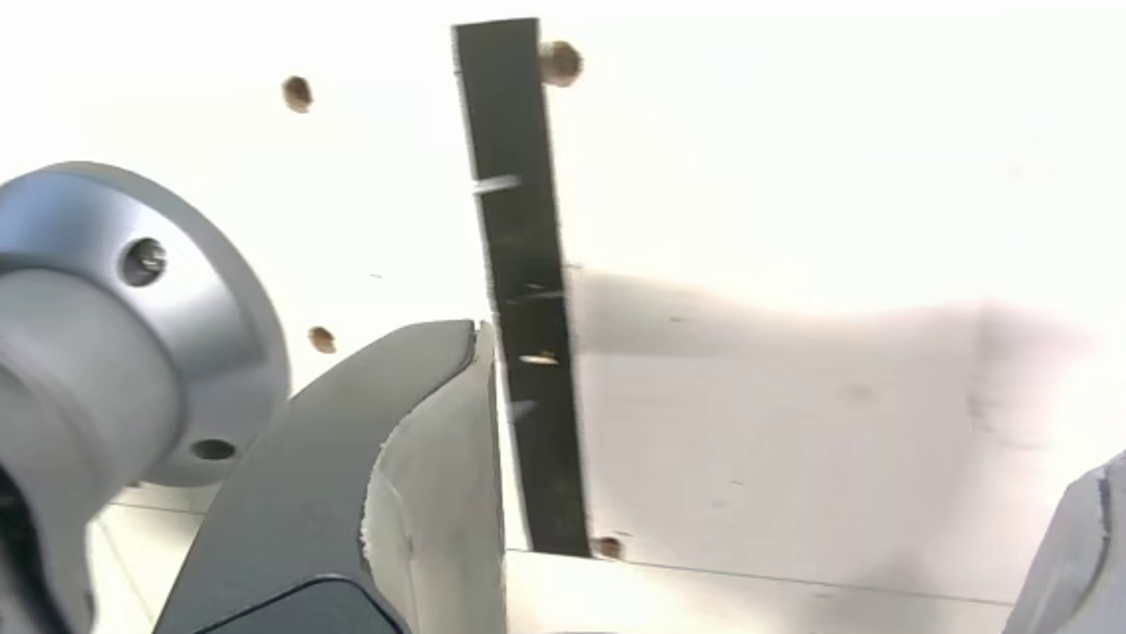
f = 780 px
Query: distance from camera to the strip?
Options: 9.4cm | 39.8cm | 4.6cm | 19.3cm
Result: 19.3cm
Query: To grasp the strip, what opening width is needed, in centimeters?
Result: 1.9cm.
